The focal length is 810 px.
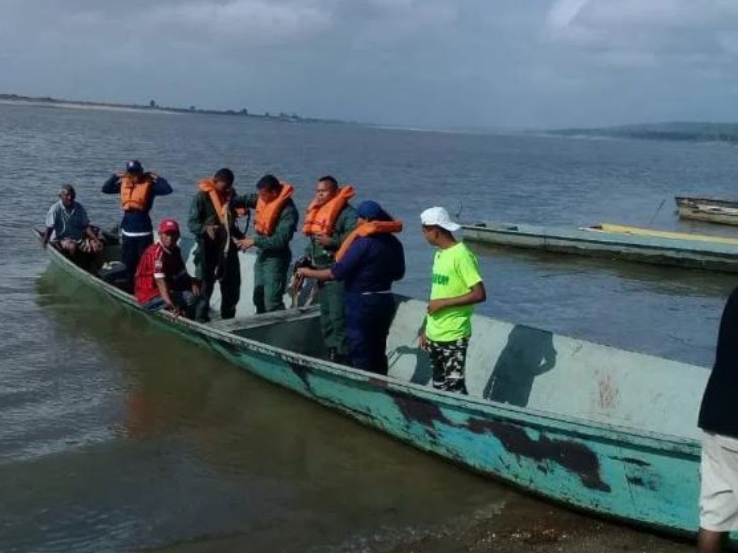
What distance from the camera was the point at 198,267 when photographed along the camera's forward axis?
9.63m

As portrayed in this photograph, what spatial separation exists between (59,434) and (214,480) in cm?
166

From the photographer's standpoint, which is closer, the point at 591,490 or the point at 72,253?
the point at 591,490

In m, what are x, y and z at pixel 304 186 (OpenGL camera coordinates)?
(-2.65, 3.71, -33.32)

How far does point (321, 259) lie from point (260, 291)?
1357mm

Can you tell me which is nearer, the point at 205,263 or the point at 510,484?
the point at 510,484

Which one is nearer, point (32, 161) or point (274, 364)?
point (274, 364)

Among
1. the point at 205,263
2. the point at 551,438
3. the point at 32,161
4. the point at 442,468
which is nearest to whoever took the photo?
the point at 551,438

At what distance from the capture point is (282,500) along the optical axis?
19.6ft

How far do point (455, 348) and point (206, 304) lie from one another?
12.6 ft

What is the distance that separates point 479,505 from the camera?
5854 mm

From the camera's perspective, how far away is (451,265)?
18.6ft

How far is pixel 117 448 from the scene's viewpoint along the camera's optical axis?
22.2ft

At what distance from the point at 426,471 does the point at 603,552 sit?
5.37ft

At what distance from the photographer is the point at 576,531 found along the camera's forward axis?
542 cm

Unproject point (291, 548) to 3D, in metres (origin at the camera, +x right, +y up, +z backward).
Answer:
(-0.51, -1.78, -5.31)

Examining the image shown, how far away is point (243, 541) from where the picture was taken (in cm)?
538

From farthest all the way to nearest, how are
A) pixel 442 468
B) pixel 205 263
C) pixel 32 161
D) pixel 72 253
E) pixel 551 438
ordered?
1. pixel 32 161
2. pixel 72 253
3. pixel 205 263
4. pixel 442 468
5. pixel 551 438

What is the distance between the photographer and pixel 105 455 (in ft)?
21.8

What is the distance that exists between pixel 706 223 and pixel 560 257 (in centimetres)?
1040

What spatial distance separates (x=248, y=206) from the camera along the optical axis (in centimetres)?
920

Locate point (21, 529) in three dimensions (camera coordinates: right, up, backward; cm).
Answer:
(-234, -171, -542)

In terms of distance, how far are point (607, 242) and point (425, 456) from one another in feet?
39.3
